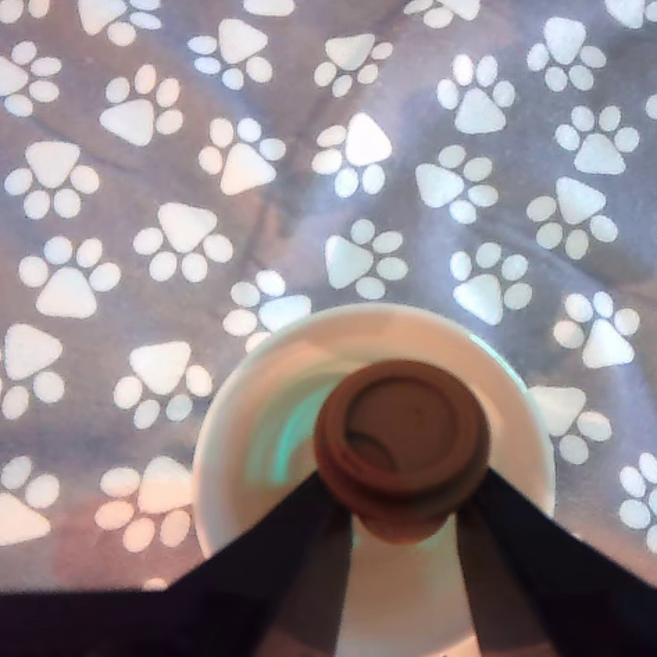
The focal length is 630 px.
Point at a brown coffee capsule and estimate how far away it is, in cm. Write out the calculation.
Location: (402, 447)
Endpoints: (343, 503), (460, 381)
Apparent span = √((460 - 343)² + (503 - 381)²) = 169 px
True span ≈ 2.7 cm
Depth = focal length · true span / apparent span = 630 · 2.7 / 169 = 10.1 cm
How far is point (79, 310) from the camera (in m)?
0.225
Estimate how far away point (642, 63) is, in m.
0.260
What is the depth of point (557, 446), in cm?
22.3
